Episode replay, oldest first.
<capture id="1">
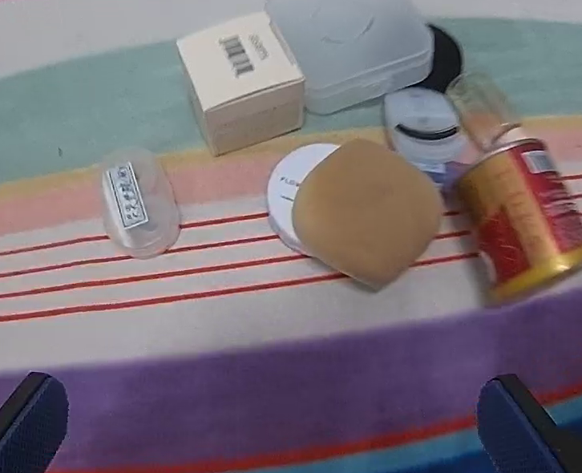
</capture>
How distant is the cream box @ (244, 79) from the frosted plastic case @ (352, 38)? 0.069 m.
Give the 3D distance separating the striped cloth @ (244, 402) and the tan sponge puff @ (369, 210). 0.100 m.
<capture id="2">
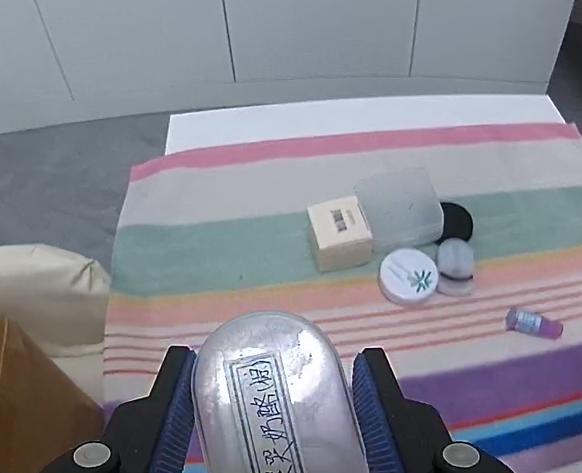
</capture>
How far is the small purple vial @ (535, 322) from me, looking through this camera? 0.433 m.
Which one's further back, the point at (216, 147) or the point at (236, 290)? The point at (216, 147).
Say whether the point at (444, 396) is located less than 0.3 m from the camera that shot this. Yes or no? No.
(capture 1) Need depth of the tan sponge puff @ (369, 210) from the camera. 0.205 m.
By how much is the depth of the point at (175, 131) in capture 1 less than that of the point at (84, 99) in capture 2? 1.111 m.
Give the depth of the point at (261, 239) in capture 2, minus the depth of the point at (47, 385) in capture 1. 0.428 m.
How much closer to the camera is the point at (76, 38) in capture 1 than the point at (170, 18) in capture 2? 0.890 m.
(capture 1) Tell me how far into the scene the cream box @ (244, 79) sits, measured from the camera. 0.221 m.
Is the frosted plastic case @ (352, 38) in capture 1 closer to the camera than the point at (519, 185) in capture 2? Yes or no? Yes.
